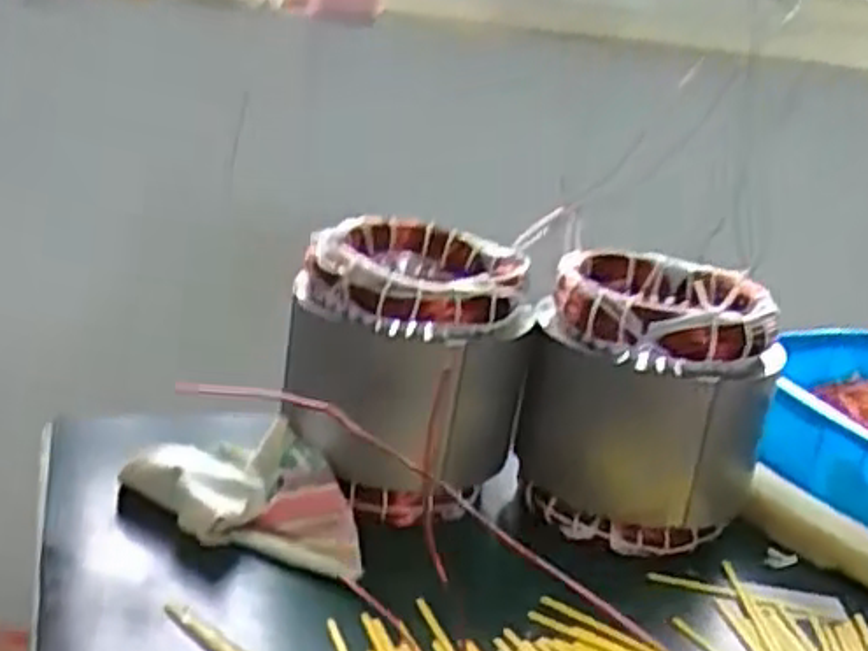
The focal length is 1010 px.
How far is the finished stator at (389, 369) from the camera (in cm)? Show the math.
Endpoints: (406, 219), (406, 525)
Actual size ~ 20.6 cm
Size in the image = 525 - 219 = 306 px
Depth = focal length * actual size / size in the image = 1010 * 20.6 / 306 = 68.0 cm
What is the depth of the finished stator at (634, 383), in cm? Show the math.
Endpoints: (649, 252), (649, 555)
Actual size ~ 20.4 cm
Size in the image = 555 - 252 = 303 px
Depth = focal length * actual size / size in the image = 1010 * 20.4 / 303 = 68.0 cm
